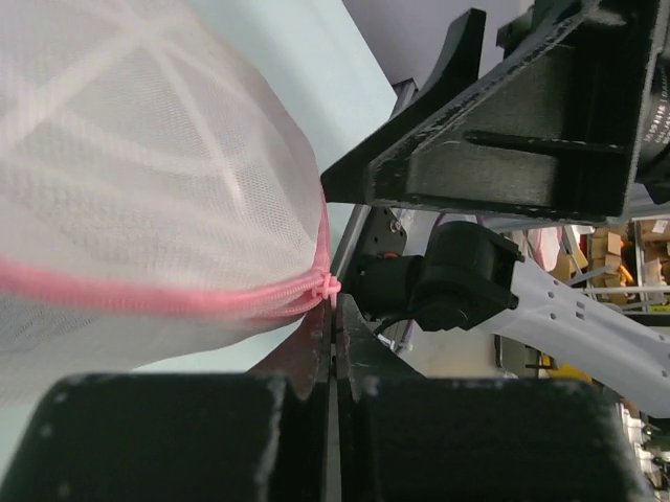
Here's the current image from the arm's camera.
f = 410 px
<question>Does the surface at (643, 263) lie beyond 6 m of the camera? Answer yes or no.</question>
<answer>no</answer>
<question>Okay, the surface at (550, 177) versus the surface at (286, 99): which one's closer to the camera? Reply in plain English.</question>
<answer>The surface at (550, 177) is closer.</answer>
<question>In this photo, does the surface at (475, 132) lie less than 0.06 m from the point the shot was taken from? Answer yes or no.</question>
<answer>no</answer>
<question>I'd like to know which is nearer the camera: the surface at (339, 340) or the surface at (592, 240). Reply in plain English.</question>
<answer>The surface at (339, 340) is nearer the lens.</answer>
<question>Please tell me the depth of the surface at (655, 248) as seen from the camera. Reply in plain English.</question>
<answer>Roughly 3.531 m.</answer>
